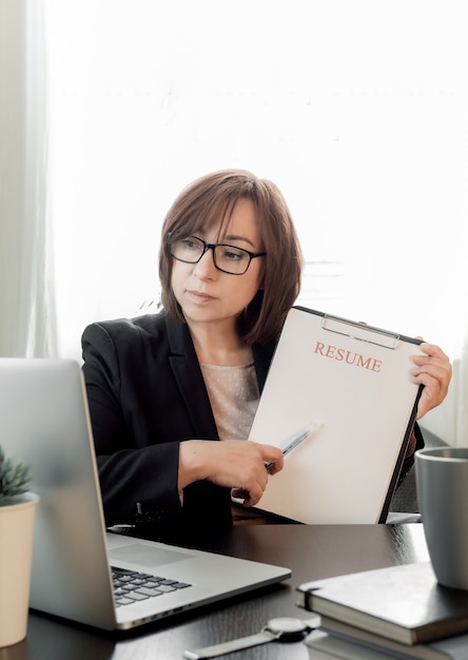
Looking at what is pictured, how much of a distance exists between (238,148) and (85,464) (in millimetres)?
2053

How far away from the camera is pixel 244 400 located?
186cm

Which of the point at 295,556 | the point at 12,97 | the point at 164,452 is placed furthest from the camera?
the point at 12,97

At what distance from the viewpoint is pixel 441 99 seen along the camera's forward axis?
277cm

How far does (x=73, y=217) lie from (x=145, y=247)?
0.22 metres

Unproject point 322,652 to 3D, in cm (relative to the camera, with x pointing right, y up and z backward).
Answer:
(6, -23, -69)

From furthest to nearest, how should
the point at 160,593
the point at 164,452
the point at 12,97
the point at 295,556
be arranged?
the point at 12,97
the point at 164,452
the point at 295,556
the point at 160,593

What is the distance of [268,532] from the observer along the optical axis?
128cm

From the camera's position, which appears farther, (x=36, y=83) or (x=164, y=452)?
(x=36, y=83)

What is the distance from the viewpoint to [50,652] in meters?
0.77

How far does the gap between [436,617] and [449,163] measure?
228 centimetres

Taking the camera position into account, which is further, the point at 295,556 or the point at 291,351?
the point at 291,351

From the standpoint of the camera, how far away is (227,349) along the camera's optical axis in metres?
1.89

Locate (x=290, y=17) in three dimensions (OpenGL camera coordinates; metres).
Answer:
(0.16, 0.90, -2.71)

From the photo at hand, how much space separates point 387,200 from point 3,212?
1094mm

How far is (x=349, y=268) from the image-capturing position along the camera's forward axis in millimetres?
2750

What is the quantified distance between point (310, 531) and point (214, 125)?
5.43 feet

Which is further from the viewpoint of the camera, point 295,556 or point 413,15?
point 413,15

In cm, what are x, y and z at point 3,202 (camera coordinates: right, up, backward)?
(-61, 34, -250)

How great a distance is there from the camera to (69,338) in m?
2.61

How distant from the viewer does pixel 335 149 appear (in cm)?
274

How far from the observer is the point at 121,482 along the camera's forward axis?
56.5 inches

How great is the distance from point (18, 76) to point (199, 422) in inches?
50.0
